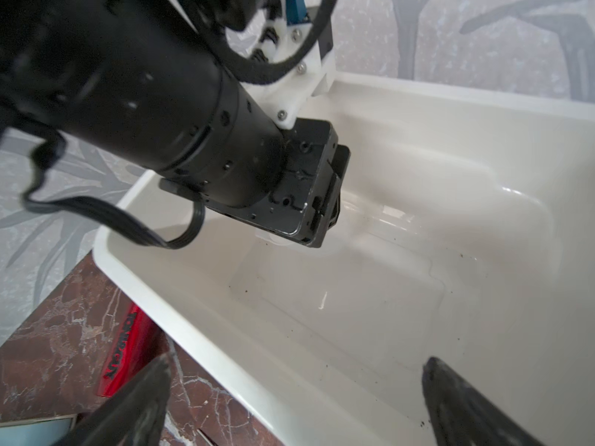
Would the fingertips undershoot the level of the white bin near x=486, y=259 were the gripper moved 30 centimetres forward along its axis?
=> nope
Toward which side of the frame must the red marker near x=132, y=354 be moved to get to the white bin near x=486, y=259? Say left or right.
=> right
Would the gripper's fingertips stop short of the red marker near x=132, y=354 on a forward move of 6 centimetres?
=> yep
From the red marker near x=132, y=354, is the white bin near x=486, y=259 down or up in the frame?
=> up
